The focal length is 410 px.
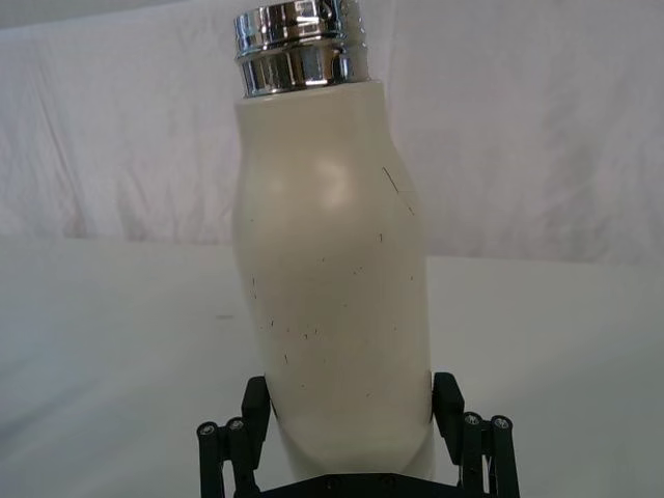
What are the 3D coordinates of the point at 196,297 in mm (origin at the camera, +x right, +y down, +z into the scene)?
(-154, 47, 456)

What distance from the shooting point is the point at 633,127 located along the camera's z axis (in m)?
0.427

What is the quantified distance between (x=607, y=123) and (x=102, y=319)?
0.575 m

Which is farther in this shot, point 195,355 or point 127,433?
point 195,355

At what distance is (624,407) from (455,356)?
4.40 inches

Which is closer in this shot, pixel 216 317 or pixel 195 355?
pixel 195 355

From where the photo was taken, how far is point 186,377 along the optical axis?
0.327 metres

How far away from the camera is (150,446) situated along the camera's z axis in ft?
0.867

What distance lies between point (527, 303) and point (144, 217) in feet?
1.883

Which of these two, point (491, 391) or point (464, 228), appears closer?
point (491, 391)

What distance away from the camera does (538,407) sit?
0.268 m

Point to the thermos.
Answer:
(332,280)

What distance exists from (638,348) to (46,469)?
0.425 m

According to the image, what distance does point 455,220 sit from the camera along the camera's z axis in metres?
0.519

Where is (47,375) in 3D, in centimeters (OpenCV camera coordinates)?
(-24.5, 10.2, 34.5)

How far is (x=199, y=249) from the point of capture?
23.52 inches

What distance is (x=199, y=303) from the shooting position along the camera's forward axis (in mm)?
442

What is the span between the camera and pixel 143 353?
36.3 cm
